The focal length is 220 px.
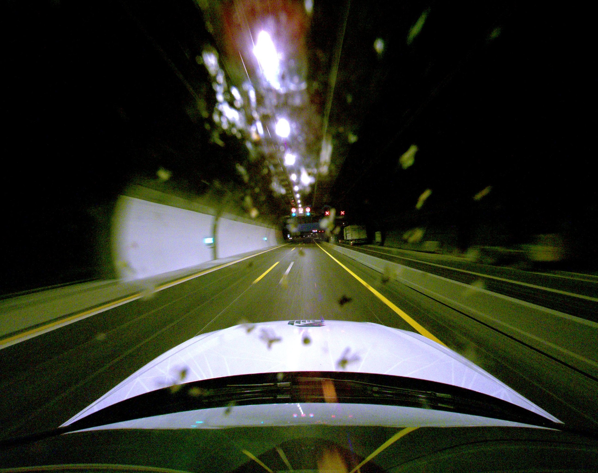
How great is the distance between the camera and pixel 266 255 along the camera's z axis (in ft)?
64.2

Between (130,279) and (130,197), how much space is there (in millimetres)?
2845

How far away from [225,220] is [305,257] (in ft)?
22.3

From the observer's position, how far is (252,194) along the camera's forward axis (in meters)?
19.6

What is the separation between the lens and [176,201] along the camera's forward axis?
1060cm

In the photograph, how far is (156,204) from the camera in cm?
935

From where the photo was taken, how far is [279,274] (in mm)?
9063

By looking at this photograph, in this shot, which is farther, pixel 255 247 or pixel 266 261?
pixel 255 247

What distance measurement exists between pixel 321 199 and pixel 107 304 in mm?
25641

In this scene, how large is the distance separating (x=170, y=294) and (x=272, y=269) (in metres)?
5.02

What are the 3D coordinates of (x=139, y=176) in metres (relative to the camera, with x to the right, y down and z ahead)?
(-5.82, -2.07, 7.94)

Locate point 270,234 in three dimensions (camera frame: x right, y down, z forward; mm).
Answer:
(-5697, -82, 38734)

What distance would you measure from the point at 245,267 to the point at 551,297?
10.8m

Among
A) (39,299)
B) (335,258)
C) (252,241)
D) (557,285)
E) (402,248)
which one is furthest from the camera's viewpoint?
(252,241)

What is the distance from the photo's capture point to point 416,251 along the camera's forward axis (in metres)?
18.8

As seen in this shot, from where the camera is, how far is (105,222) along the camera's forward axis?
7.77 m

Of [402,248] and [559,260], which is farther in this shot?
[402,248]

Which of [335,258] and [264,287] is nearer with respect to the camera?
[264,287]

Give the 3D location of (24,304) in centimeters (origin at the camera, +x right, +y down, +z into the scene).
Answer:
(-616, 151, 494)

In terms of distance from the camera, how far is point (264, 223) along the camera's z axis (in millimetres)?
31429

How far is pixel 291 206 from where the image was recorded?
39215 mm

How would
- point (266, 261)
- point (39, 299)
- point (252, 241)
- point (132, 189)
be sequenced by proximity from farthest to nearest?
point (252, 241), point (266, 261), point (132, 189), point (39, 299)

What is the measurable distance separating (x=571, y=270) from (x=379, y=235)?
21992mm
